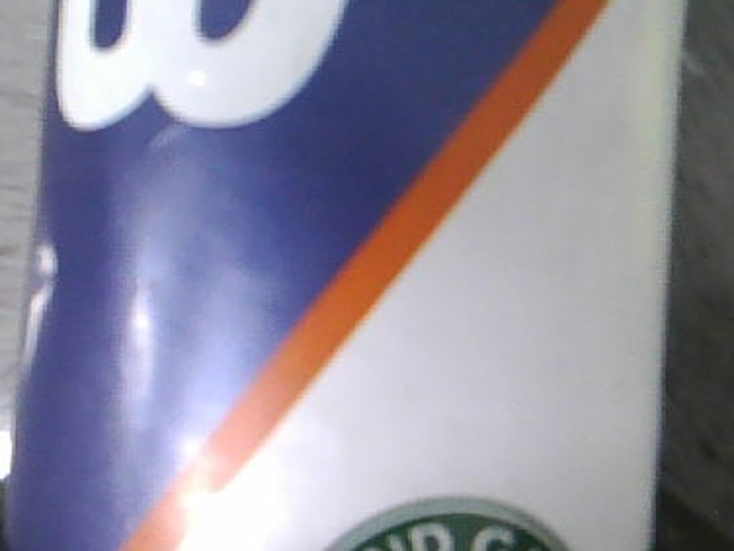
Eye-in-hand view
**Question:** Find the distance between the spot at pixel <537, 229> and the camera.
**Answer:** approximately 7.9 cm

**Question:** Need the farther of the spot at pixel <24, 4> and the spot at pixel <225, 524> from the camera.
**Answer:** the spot at pixel <24, 4>

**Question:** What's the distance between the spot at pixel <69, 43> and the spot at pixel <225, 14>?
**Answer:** approximately 1.7 cm

